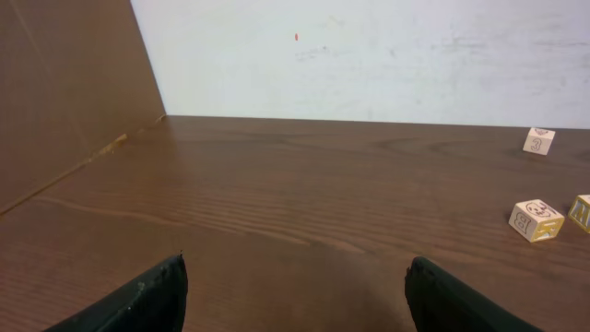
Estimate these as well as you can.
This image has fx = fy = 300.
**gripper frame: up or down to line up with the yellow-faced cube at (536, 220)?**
down

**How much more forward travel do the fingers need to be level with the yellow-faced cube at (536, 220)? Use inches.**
~7 in

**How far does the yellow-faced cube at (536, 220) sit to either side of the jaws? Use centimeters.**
right: 24 cm

